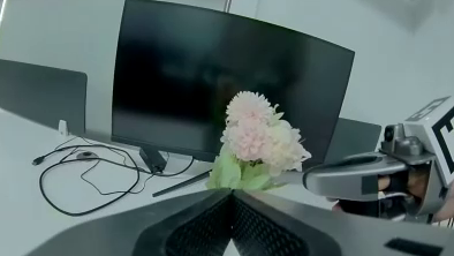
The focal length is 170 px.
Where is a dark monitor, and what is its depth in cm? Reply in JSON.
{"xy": [182, 59], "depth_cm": 37.0}
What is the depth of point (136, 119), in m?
0.394
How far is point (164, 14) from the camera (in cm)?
34.4
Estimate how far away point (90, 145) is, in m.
0.510
